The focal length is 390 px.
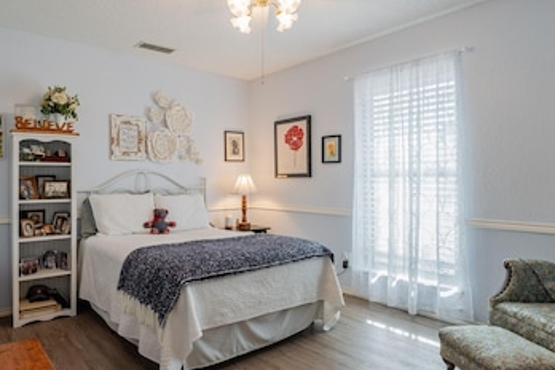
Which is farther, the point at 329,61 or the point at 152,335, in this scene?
the point at 329,61

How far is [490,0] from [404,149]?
1.32m

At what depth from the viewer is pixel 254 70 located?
498cm

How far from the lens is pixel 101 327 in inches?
121

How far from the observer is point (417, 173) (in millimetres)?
3688

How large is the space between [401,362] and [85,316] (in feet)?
8.55

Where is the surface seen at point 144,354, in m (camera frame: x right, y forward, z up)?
(-0.86, 2.36, -1.08)

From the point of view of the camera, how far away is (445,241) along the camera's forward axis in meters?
3.57

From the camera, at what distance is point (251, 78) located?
530 centimetres

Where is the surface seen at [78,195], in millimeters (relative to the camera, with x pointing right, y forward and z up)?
(-2035, 3690, -109)

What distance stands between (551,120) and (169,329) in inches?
119

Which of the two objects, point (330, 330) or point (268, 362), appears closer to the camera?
point (268, 362)

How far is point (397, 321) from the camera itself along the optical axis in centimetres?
357

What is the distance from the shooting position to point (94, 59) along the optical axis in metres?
3.82

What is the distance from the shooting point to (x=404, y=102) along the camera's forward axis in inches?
149

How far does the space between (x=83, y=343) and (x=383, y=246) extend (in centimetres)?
282

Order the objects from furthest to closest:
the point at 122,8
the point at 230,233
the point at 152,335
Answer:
the point at 230,233 > the point at 122,8 > the point at 152,335

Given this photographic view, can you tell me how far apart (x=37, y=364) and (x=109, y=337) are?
161cm

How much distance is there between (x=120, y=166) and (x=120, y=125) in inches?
17.8

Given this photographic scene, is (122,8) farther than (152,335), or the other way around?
(122,8)

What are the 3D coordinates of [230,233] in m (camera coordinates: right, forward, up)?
(-0.50, 3.82, -0.48)

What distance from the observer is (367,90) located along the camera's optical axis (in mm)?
4062

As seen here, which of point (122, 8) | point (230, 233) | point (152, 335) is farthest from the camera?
point (230, 233)
